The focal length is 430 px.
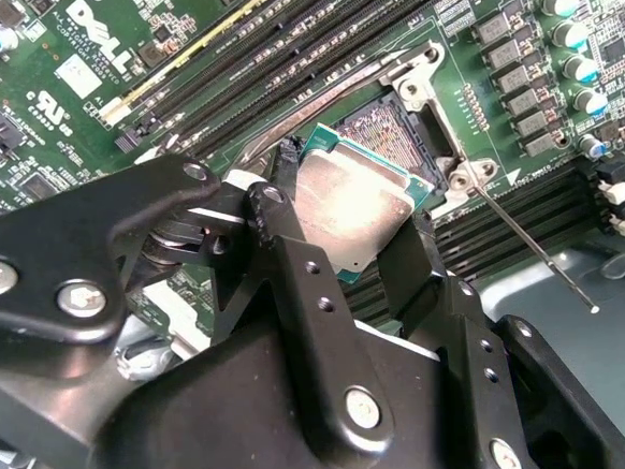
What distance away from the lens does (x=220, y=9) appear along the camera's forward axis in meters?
0.146

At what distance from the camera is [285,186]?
0.414 ft

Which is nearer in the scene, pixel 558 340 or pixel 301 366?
pixel 301 366

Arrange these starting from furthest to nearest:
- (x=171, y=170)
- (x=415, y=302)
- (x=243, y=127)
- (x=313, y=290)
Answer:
(x=243, y=127) > (x=415, y=302) > (x=171, y=170) > (x=313, y=290)

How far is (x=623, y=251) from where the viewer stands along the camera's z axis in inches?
7.48

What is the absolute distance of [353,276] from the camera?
0.542ft

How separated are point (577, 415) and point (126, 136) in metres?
0.158

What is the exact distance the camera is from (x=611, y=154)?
0.176 meters

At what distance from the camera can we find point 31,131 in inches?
6.77

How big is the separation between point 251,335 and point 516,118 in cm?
14.5

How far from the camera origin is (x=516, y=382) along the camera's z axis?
0.346ft

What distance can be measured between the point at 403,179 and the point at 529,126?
6.3cm

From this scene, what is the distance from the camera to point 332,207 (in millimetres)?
145

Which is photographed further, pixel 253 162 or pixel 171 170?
pixel 253 162

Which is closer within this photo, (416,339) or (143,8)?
(416,339)

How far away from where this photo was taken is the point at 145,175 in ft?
0.312

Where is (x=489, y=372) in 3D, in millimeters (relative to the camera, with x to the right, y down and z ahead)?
(36, 28, 87)

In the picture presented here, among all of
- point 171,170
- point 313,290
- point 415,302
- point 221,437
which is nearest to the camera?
point 221,437

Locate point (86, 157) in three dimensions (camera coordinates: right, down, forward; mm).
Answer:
(-95, -33, 178)

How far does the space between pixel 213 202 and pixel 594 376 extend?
0.159 meters

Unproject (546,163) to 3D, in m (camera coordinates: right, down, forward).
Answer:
(0.101, -0.031, 0.180)

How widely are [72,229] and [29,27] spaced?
123 mm

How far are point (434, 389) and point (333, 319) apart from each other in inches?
1.03
